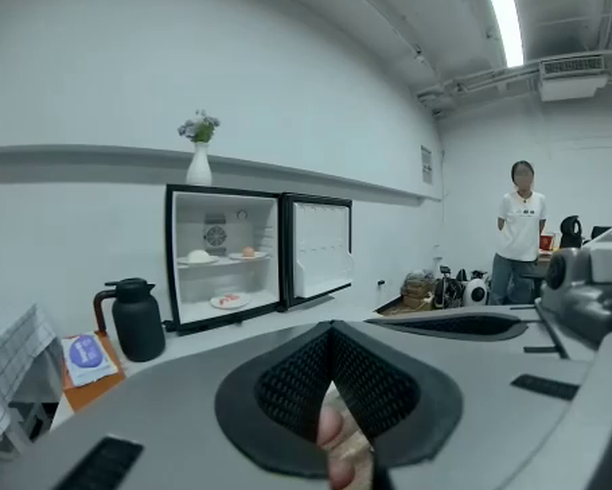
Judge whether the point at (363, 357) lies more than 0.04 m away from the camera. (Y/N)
Y
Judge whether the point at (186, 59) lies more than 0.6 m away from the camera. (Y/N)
Y
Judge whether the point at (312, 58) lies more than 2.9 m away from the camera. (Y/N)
N
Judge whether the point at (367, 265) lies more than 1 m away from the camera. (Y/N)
Y
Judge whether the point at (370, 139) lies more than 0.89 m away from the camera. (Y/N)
Y
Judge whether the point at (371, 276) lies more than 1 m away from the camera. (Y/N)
Y
